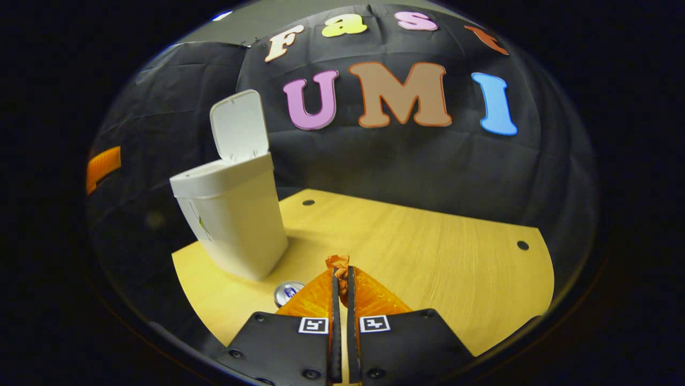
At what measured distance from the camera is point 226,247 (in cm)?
27.0

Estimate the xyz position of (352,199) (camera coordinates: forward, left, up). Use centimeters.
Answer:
(67.8, -6.0, 4.5)

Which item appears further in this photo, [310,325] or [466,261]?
[466,261]

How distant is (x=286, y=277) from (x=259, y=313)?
0.283 m

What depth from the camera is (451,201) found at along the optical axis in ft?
1.787

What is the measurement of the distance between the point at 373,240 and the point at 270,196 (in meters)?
0.267

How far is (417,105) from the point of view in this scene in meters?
0.448

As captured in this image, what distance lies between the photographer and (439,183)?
543mm

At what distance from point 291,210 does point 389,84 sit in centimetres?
63.4

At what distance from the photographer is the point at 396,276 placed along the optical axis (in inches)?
12.05

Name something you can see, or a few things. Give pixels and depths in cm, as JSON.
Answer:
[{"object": "white plastic bin", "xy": [231, 214], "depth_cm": 24.0}]

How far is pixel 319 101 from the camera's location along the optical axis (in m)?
0.610

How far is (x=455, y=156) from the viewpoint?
0.469 meters

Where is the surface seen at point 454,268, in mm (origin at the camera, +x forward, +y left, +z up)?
(294, -249, -140)

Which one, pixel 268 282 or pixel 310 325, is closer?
pixel 310 325

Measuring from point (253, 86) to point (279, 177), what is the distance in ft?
2.009

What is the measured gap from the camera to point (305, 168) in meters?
0.817

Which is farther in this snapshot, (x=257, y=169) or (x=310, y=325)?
(x=257, y=169)
